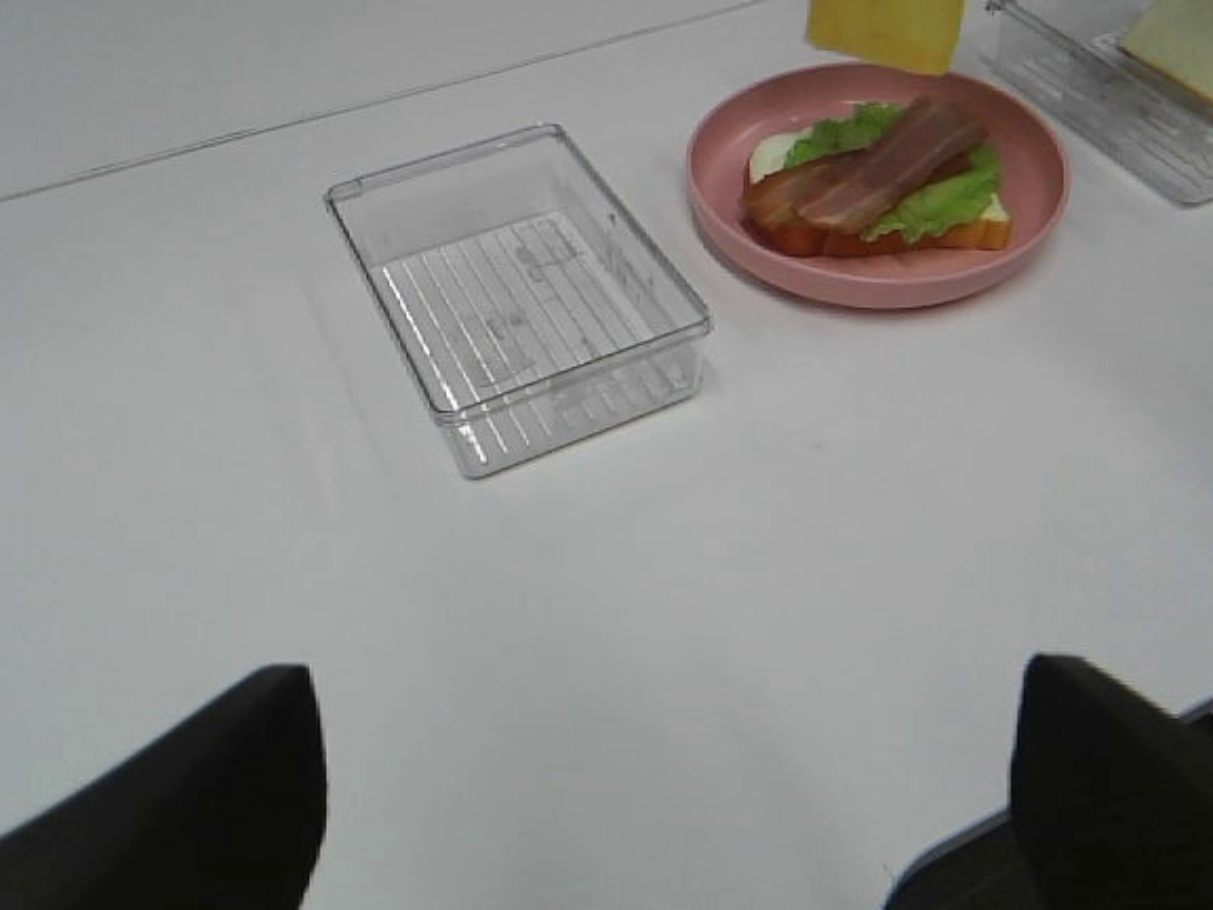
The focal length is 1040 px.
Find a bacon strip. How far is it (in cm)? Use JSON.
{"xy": [845, 201], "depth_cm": 54.4}
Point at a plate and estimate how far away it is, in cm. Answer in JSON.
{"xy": [792, 100], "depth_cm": 63.6}
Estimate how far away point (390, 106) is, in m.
0.686
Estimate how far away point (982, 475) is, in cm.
46.2
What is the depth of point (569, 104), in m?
0.680
